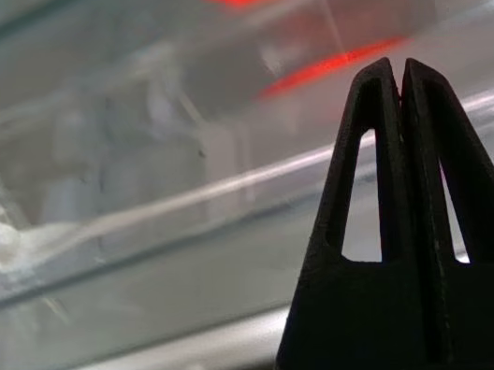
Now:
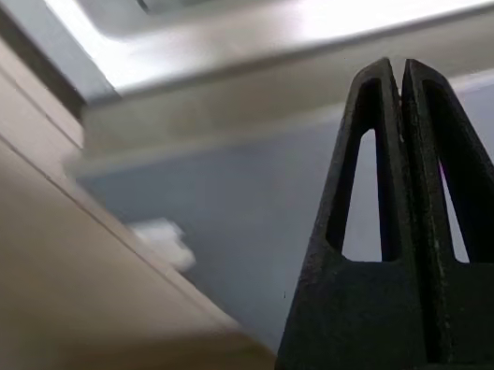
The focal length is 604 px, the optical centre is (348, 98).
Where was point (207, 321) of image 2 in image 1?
out of view
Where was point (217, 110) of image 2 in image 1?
out of view
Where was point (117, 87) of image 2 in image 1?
out of view
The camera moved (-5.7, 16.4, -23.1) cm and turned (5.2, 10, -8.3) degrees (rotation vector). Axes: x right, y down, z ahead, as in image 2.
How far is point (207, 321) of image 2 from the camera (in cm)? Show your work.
Match in image 1: out of view, so can't triangulate
Estimated depth ≈ 91.5 cm
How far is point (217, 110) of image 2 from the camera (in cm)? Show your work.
Match in image 1: out of view, so can't triangulate
Estimated depth ≈ 43.3 cm
